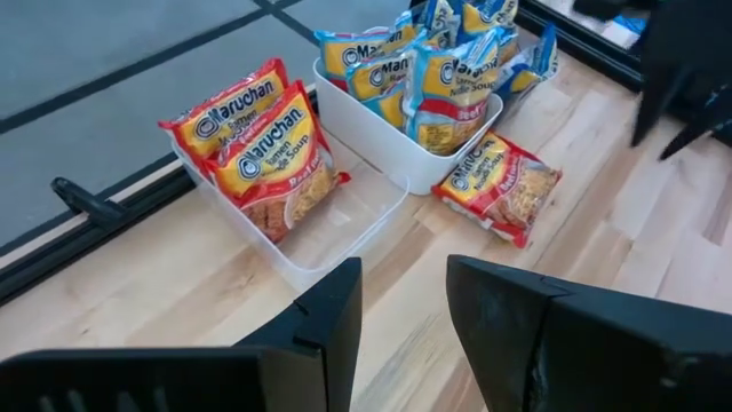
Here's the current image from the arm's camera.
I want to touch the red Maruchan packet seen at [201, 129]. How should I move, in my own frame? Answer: 15.5 cm to the left; 1.2 cm up; 22.5 cm forward
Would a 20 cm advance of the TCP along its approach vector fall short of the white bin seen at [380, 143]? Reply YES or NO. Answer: YES
